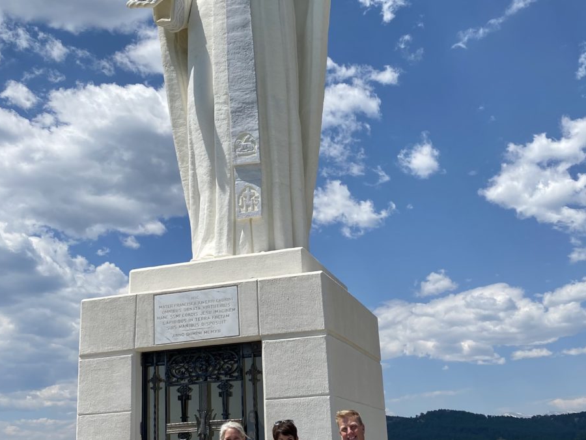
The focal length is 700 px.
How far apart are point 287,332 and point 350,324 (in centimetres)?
113

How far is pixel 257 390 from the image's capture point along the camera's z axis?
7.14 m

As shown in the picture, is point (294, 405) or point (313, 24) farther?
point (313, 24)

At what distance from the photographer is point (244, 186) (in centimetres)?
799

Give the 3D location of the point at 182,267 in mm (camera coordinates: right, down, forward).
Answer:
(-1208, 520, 7672)

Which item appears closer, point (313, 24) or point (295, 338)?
point (295, 338)

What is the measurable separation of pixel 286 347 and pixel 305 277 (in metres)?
0.72

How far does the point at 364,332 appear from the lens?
338 inches

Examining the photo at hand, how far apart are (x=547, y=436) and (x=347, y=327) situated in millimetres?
74197

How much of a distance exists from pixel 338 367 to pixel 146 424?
2.13 metres

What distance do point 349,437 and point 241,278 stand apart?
342 cm

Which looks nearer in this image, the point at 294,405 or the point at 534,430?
the point at 294,405

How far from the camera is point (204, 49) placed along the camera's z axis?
8.57 m

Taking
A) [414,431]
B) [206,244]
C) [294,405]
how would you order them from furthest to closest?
[414,431], [206,244], [294,405]

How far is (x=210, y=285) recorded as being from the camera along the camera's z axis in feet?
24.3

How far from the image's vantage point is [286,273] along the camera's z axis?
7418 millimetres

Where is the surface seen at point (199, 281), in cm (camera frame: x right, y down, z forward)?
(-101, 67, 757)

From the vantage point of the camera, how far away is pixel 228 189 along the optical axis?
8.05 metres

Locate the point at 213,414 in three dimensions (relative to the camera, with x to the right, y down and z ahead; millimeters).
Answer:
(-821, 2021, 7277)

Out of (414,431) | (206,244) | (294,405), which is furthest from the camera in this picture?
(414,431)

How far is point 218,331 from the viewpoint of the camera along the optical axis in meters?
7.25

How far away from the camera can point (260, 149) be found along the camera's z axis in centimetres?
805

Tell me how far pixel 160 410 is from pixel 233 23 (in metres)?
4.52
